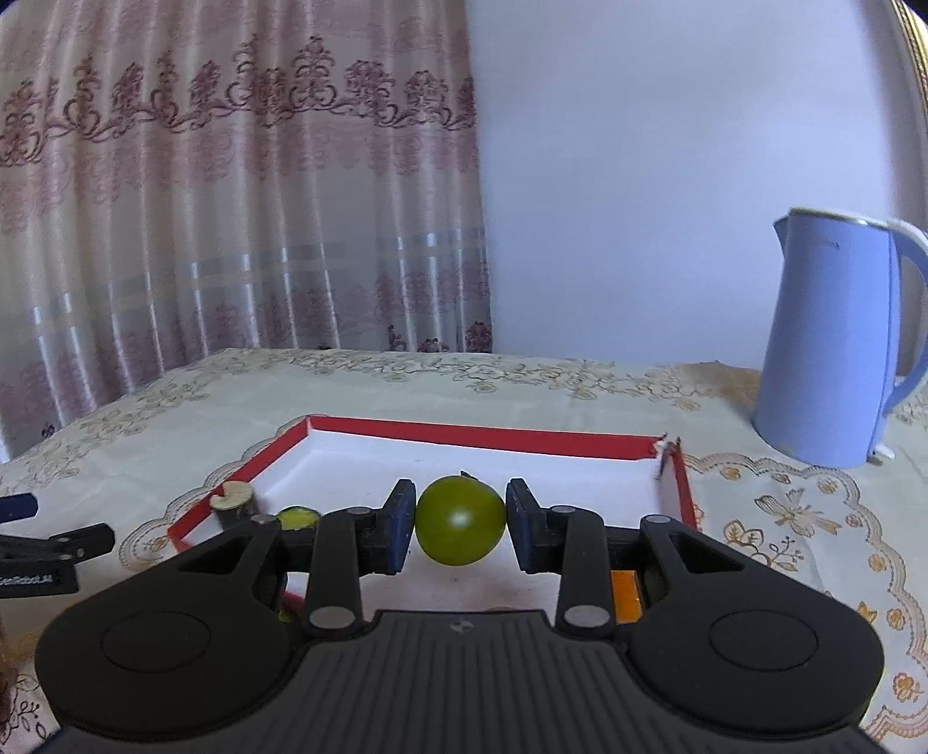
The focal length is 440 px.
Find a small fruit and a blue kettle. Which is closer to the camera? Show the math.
Small fruit: pixel (459, 511), depth ~ 12.8 cm
Blue kettle: pixel (829, 391), depth ~ 28.1 cm
Depths: 12.8 < 28.1
Answer: small fruit
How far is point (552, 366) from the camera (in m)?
0.572
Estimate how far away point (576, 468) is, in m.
0.324
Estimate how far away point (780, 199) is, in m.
0.674
